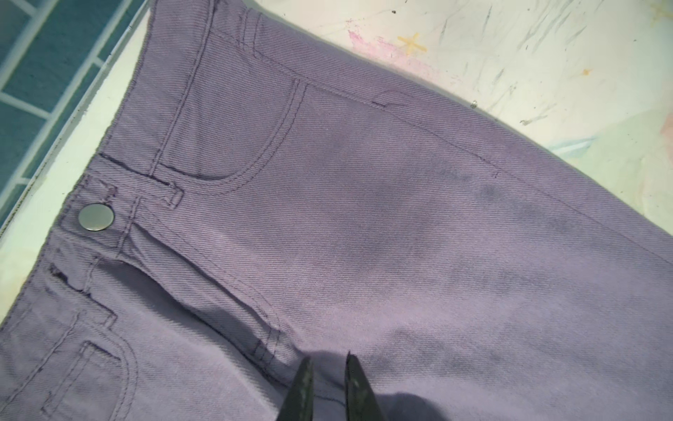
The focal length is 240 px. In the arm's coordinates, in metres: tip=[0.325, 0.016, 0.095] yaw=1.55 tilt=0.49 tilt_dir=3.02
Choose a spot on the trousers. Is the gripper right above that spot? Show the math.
Trousers: at (335, 216)
Where the gripper would land: (325, 296)
Offset right in the picture ≈ 0.008 m
Offset up in the picture ≈ 0.055 m
Picture right, in the arm's axes = (cos(yaw), sin(yaw)) = (cos(1.55), sin(1.55)) = (0.021, 1.000)
Picture up, in the arm's axes = (-sin(yaw), cos(yaw)) = (-1.000, 0.021)
Move = offset right · picture right + offset up · picture up = 0.008 · (0.021, 1.000) + 0.055 · (-1.000, 0.021) = (-0.055, 0.009) m
Goal = tip + move = (0.325, 0.016) + (-0.055, 0.009) = (0.270, 0.025) m
Length of the move = √((-0.055)² + 0.009²) = 0.056 m
Lined up (within 0.02 m)? 0.056 ≥ 0.02, so no
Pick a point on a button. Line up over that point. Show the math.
Button: at (96, 215)
Where the gripper would land: (325, 296)
Offset right in the picture ≈ -0.168 m
Offset up in the picture ≈ 0.059 m
Picture right, in the arm's axes = (cos(yaw), sin(yaw)) = (cos(1.55), sin(1.55)) = (0.021, 1.000)
Picture up, in the arm's axes = (-sin(yaw), cos(yaw)) = (-1.000, 0.021)
Move = offset right · picture right + offset up · picture up = -0.168 · (0.021, 1.000) + 0.059 · (-1.000, 0.021) = (-0.063, -0.167) m
Goal = tip + move = (0.325, 0.016) + (-0.063, -0.167) = (0.262, -0.151) m
Length of the move = √((-0.063)² + (-0.167)²) = 0.178 m
Lined up already (within 0.02 m)? 0.178 ≥ 0.02, so no
